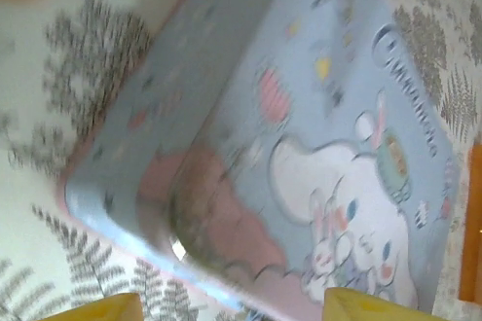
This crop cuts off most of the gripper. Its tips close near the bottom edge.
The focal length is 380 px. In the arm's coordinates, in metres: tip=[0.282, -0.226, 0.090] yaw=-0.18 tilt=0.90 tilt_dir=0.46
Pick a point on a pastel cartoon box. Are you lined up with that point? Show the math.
Pastel cartoon box: pixel (278, 89)
Spot straight below the gripper: (95, 267)
Offset right in the picture ~ 0.018 m
Offset up in the picture ~ 0.058 m
Picture right, in the arm's axes = (cos(yaw), sin(yaw)) = (cos(-0.18), sin(-0.18)) = (0.984, -0.179)
Picture up, in the arm's axes = (-sin(yaw), cos(yaw)) = (0.179, 0.984)
Move = offset right * picture right + offset up * picture up = 0.018 * (0.984, -0.179) + 0.058 * (0.179, 0.984) = (0.028, 0.054) m
Goal = tip + move = (0.282, -0.226) + (0.028, 0.054) = (0.310, -0.172) m
Distance to move = sqrt(0.028**2 + 0.054**2) = 0.061 m
Lined up (within 0.02 m)? 0.061 >= 0.02, so no
